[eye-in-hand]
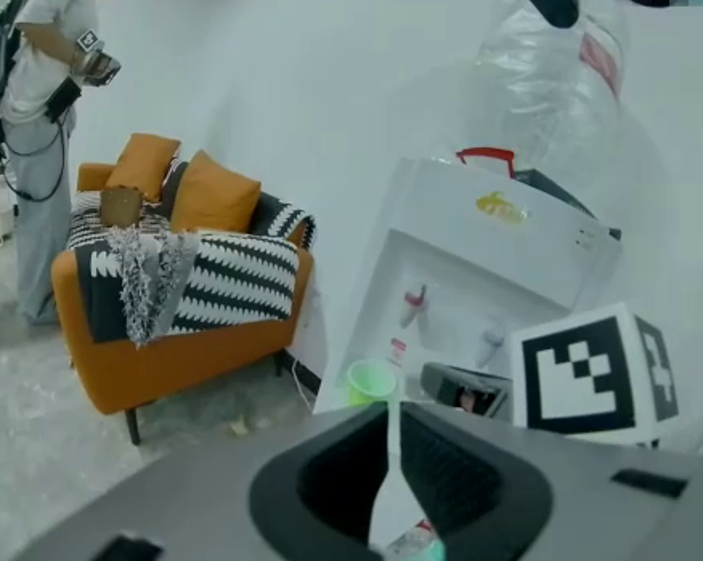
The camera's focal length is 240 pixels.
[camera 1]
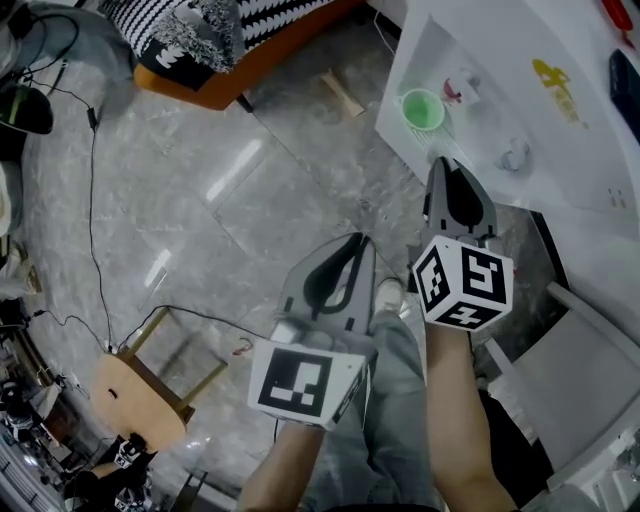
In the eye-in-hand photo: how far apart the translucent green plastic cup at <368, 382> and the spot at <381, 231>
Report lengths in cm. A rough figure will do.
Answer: About 24 cm.
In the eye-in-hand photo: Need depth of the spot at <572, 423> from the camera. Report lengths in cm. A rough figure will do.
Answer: Depth: 7 cm.
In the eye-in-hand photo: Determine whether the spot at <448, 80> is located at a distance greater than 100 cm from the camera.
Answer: No
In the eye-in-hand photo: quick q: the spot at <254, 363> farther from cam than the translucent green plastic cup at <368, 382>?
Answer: Yes
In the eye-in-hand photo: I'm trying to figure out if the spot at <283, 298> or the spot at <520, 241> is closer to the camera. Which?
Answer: That's the spot at <520, 241>.
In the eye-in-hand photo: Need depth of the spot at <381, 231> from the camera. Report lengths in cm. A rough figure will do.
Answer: 32 cm from the camera.
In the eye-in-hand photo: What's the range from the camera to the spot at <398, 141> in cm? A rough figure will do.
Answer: 62 cm.
